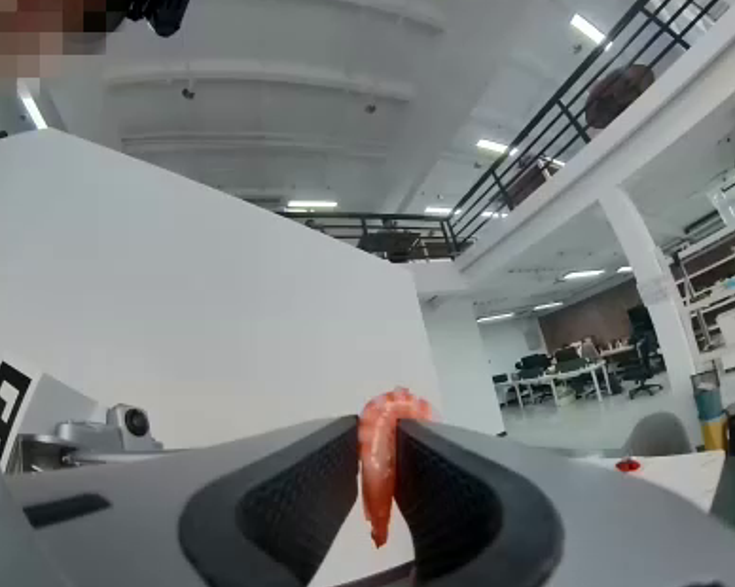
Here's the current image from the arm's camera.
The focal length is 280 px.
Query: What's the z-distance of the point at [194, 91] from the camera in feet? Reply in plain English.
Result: The range from the camera to the point at [194, 91] is 12.6 ft.
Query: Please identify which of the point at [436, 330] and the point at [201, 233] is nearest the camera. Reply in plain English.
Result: Looking at the point at [436, 330] and the point at [201, 233], what sits nearer the lens is the point at [201, 233].
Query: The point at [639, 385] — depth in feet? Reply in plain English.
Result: The range from the camera to the point at [639, 385] is 14.9 ft.
